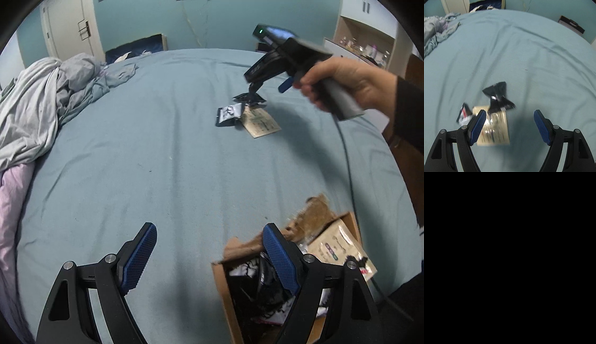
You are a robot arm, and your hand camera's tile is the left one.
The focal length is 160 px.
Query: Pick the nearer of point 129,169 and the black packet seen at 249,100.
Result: Point 129,169
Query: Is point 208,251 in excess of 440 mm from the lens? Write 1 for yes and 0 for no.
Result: 0
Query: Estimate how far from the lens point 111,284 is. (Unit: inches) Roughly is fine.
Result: 2 in
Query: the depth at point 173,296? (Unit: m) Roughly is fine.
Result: 0.16 m
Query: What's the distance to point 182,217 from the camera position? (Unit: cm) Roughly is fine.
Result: 21 cm
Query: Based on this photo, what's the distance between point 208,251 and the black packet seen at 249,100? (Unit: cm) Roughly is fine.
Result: 31 cm
